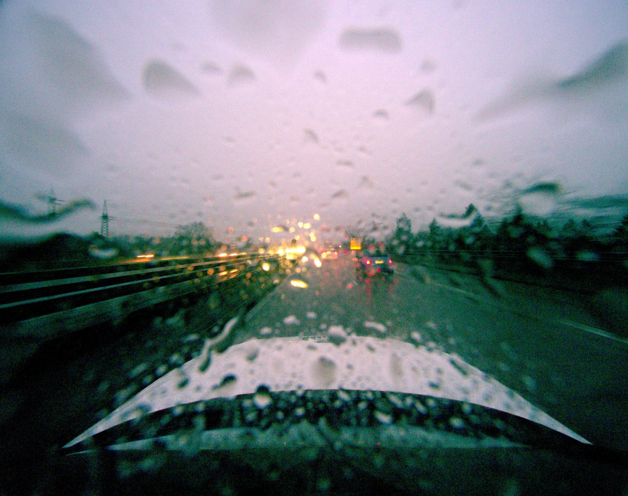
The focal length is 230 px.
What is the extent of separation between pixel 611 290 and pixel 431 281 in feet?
16.4

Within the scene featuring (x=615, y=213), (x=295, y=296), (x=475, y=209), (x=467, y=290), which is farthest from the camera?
(x=475, y=209)

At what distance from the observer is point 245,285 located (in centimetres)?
886

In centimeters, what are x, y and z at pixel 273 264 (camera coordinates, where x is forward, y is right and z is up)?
(1414, -269, -108)

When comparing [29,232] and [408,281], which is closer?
[408,281]

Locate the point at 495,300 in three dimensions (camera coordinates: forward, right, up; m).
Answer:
(6.72, 5.07, -1.51)

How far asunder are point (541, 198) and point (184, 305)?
25088mm

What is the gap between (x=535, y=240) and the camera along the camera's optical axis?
641 inches

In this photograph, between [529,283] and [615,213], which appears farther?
[615,213]

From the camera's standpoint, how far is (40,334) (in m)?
3.42

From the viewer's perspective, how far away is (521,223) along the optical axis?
60.0 feet

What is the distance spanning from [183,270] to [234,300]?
2.17 m

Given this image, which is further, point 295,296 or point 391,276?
point 391,276

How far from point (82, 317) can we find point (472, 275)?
1472 centimetres

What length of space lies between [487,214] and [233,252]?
2784 centimetres

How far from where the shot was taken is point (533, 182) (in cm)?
1841

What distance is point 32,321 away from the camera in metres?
2.33

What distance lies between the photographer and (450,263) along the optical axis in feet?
52.6

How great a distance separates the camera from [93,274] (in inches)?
170

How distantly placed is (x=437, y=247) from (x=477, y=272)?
11743 millimetres

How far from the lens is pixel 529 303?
611cm

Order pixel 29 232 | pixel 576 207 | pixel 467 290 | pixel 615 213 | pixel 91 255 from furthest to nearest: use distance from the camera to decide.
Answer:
pixel 91 255, pixel 29 232, pixel 576 207, pixel 615 213, pixel 467 290

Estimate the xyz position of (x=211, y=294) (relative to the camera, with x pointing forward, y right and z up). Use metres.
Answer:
(5.44, -2.47, -1.10)
